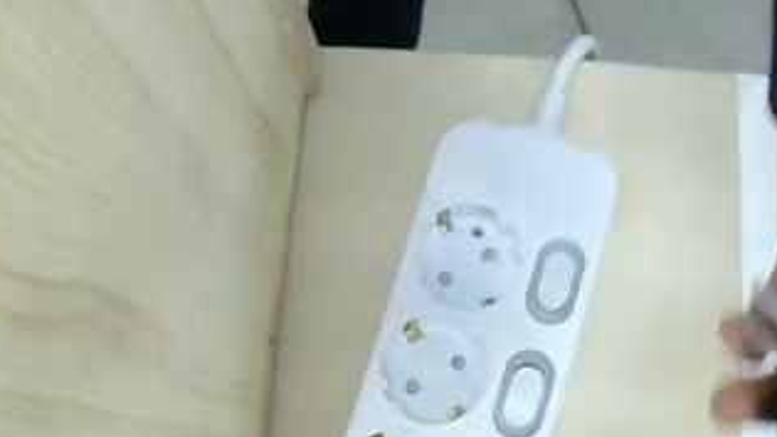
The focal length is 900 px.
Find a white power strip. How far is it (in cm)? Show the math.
Pixel: (472, 356)
Opposite edges: (379, 340), (561, 395)
Apparent size = sqrt((561 - 379)**2 + (395 - 340)**2) = 190 px
Actual size ~ 6.7 cm
Depth = focal length * actual size / apparent size = 900 * 6.7 / 190 = 31.7 cm
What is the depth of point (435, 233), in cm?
32.4
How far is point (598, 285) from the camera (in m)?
0.36
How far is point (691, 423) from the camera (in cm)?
34.6
